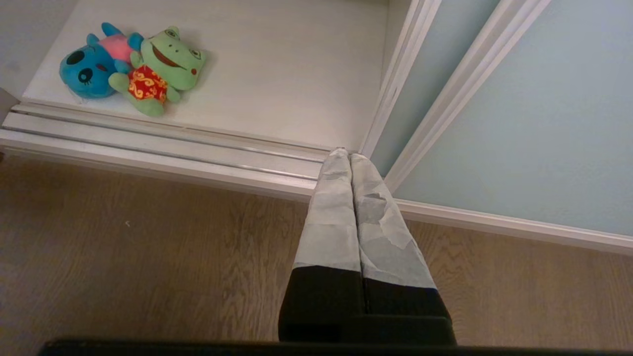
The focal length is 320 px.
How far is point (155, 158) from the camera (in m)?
0.702
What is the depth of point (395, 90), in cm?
39.2
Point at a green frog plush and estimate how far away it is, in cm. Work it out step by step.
Pixel: (168, 63)
Edges: (131, 102), (186, 45)
Size in the image = sqrt((186 - 131)^2 + (102 - 45)^2) = 79 px
Actual size: about 17.0 cm
Distance from the camera = focal length * actual size / size in the image = 320 * 17.0 / 79 = 68.9 cm
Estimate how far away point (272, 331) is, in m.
0.666
